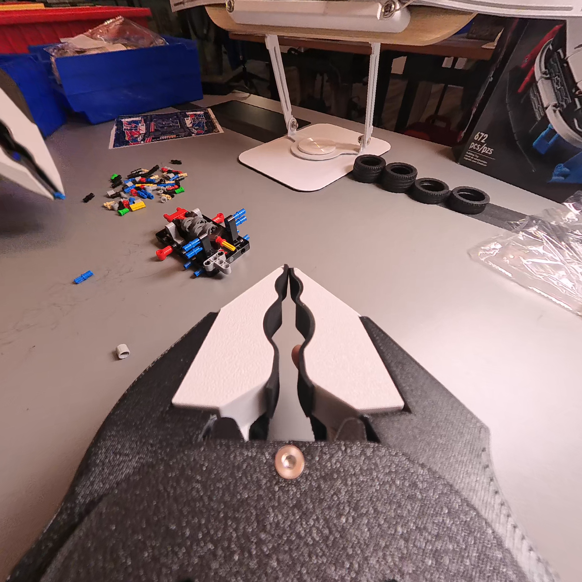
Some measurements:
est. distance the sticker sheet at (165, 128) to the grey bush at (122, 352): 50.1 cm
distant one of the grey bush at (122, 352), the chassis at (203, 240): the chassis
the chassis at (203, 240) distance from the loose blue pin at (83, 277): 12.5 cm
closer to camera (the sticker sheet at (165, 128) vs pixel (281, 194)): pixel (281, 194)
